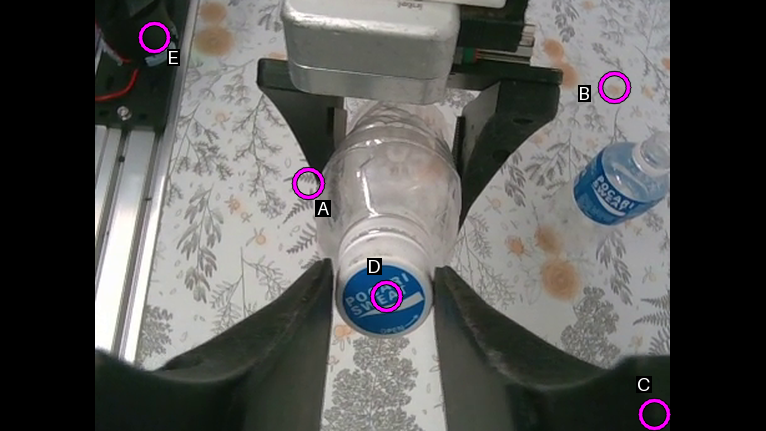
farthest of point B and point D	point B
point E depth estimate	46.5 cm
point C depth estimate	3.3 cm
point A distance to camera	47.7 cm
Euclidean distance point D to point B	56.7 cm
